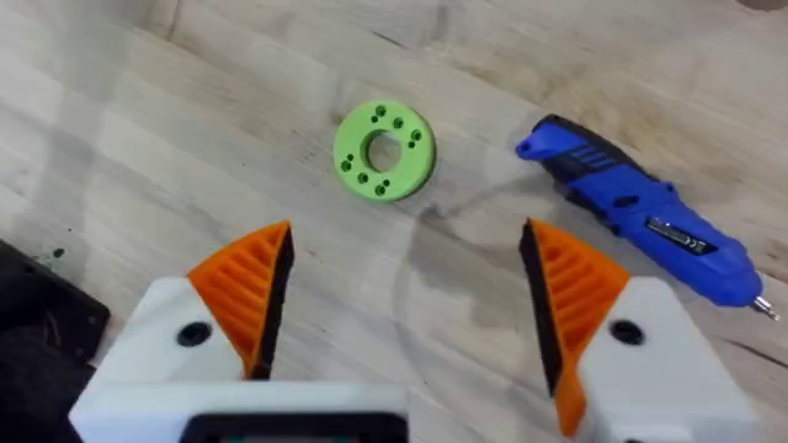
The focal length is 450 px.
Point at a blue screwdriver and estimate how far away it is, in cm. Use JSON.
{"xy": [640, 211], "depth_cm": 33.2}
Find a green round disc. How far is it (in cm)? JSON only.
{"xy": [384, 150], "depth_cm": 41.3}
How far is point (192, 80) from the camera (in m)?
0.454
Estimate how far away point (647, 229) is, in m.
0.333
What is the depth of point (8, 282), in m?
0.466
